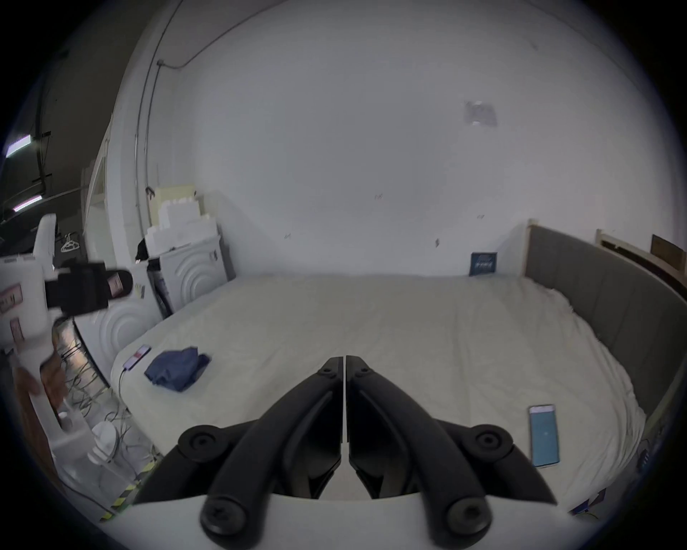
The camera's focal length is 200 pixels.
The 3D distance between the spot at (216, 293) and the spot at (194, 285) comes to 25.1 cm.
The 3D distance between the spot at (458, 363) and the spot at (183, 206) comes to 175.3 cm.
The offset in depth of the spot at (194, 285) relative to the spot at (458, 363) is 72.1 cm.
Of the spot at (455, 133) and the spot at (216, 293), the one in front from the camera's view is the spot at (455, 133).
